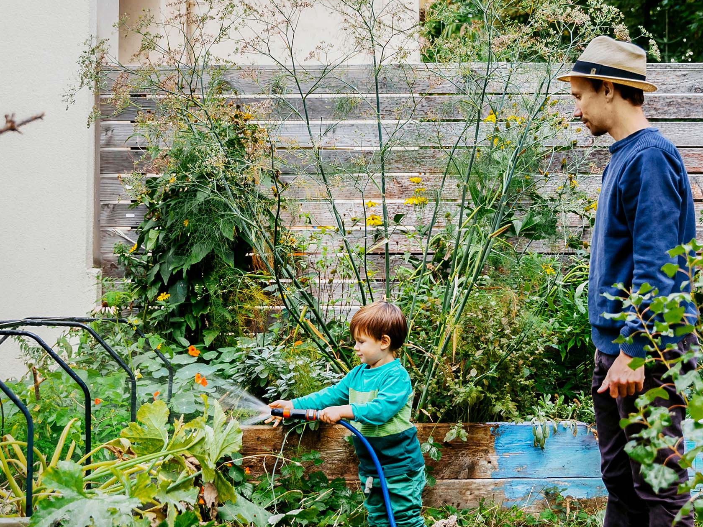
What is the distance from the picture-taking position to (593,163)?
16.7ft

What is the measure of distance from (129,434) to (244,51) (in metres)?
2.62

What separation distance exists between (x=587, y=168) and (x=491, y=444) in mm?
1662

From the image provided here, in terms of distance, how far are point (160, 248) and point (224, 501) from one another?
207cm

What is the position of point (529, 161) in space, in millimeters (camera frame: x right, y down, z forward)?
(814, -470, 4657)

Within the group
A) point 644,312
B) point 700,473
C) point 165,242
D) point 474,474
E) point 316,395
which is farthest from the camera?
point 165,242

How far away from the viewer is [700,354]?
226 cm

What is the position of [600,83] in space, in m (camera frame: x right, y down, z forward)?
(0.73, -0.53, 3.00)

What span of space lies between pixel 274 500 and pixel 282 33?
221 centimetres

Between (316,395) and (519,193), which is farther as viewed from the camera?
(519,193)

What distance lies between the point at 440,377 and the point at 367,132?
1582 millimetres

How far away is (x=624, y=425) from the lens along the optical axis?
231 centimetres

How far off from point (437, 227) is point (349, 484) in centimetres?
142

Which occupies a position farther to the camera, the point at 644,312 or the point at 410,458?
the point at 410,458

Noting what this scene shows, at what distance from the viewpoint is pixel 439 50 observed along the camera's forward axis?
4.78 meters

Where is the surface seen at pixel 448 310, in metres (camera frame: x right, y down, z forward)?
(0.41, 0.20, 4.27)

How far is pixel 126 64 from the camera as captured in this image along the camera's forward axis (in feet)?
18.5

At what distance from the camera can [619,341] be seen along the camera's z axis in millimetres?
2490

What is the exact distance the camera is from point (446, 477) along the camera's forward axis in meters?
4.07

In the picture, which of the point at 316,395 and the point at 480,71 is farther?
the point at 480,71

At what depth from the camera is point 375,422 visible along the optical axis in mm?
3346

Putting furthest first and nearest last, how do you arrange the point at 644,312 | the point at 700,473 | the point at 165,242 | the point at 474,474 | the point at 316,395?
the point at 165,242
the point at 474,474
the point at 316,395
the point at 644,312
the point at 700,473

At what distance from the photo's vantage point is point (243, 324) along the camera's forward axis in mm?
4783
